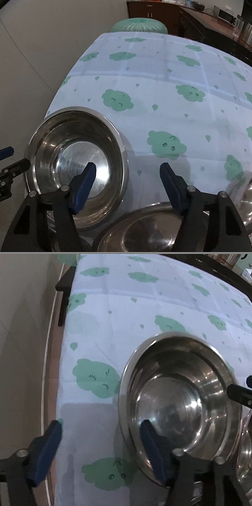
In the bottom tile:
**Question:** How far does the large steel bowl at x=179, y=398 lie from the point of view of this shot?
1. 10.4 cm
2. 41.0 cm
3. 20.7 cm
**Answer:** 3.

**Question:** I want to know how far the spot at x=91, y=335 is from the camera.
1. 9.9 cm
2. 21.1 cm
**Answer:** 2.

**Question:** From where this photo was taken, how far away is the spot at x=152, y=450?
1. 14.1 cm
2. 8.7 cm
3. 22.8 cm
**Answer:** 2.

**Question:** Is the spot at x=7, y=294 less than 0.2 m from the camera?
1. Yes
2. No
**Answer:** 2.

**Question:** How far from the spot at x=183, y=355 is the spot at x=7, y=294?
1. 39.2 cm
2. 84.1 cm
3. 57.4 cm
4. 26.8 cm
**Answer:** 3.

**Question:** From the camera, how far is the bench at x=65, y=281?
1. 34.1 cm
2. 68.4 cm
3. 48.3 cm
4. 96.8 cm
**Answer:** 2.

